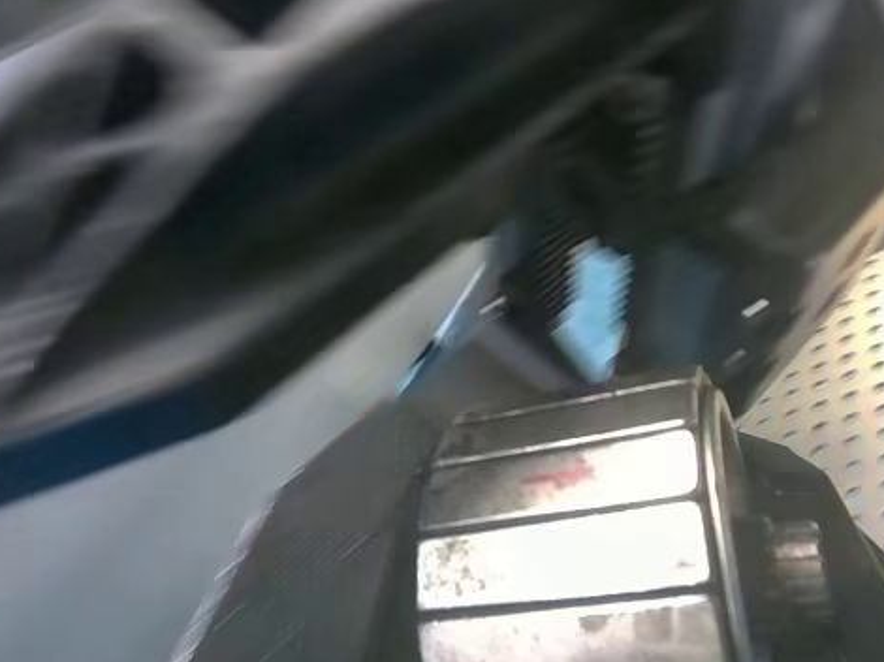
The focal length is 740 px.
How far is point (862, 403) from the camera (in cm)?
32.6
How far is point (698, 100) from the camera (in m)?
0.08
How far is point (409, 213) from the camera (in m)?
0.07
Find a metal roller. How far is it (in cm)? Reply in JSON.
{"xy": [572, 580], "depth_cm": 6.5}
